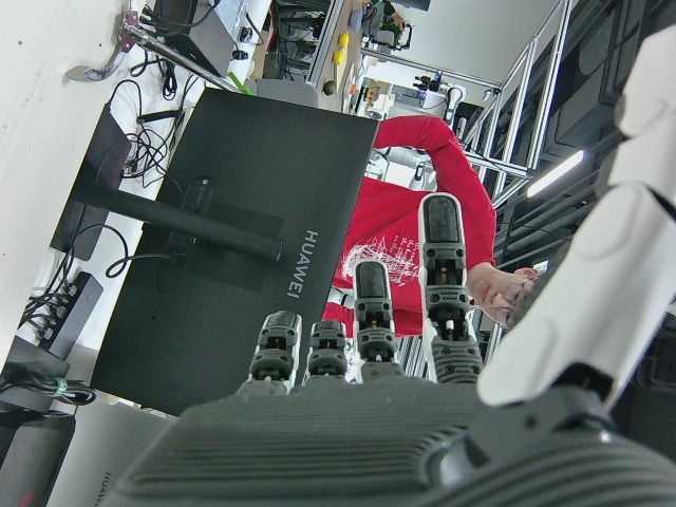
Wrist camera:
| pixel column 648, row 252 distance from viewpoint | 87 millimetres |
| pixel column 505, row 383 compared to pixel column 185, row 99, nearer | pixel column 505, row 383 |
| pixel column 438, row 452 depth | 93 millimetres |
